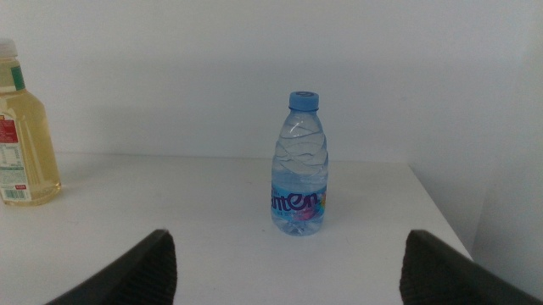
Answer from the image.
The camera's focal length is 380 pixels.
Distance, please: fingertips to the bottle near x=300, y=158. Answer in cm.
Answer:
~31.2 cm
